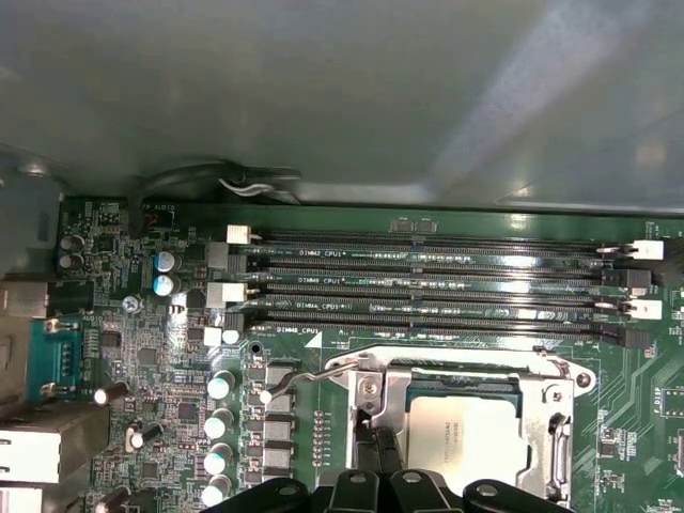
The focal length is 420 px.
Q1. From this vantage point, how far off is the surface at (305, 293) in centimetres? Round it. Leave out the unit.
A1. 16

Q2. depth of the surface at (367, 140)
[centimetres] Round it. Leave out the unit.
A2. 10

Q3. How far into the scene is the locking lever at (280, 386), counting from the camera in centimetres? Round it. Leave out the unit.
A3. 16

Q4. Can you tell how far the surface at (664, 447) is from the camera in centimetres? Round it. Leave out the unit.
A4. 16

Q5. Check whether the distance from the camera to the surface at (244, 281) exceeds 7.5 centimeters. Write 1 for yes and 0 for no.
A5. 1

